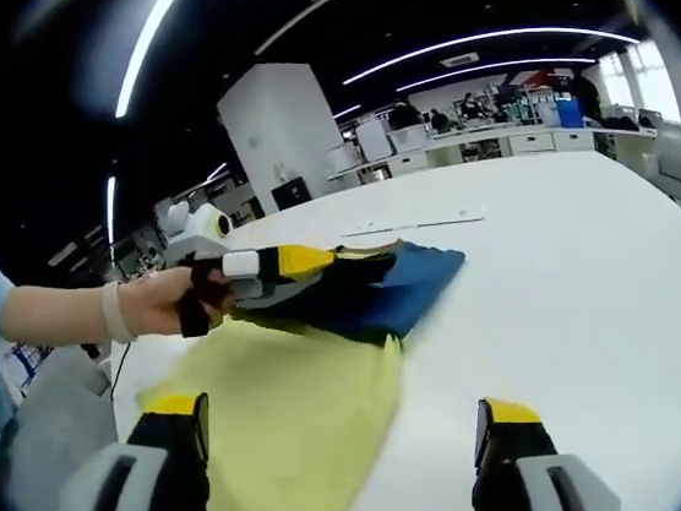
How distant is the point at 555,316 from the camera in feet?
0.49

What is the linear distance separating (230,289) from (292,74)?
11.834 ft

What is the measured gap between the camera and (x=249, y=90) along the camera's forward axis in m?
2.61

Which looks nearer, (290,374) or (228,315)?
(290,374)

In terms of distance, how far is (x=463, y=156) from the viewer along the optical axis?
4.11 metres

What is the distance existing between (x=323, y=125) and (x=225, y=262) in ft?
11.17

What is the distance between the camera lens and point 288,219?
1008 mm

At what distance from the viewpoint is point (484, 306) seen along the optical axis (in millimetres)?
204

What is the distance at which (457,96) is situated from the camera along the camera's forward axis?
15.137 feet

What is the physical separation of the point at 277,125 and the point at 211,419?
10.001ft

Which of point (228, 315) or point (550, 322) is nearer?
point (550, 322)

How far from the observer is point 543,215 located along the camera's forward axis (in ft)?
0.97

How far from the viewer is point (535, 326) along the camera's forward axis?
6.05 inches

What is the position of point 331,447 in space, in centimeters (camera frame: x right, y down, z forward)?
(-0.6, 12.2, 13.2)

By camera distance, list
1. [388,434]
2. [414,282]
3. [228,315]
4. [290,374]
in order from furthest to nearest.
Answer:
[228,315] > [414,282] > [290,374] > [388,434]

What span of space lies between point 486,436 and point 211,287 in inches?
9.17

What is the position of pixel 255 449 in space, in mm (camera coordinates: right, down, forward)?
(-65, 145, 147)

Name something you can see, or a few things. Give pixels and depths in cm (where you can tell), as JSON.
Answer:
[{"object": "garment", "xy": [338, 327], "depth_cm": 24.3}, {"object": "broad white bench", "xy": [570, 271]}, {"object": "white pillar", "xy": [270, 136], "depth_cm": 278.3}]
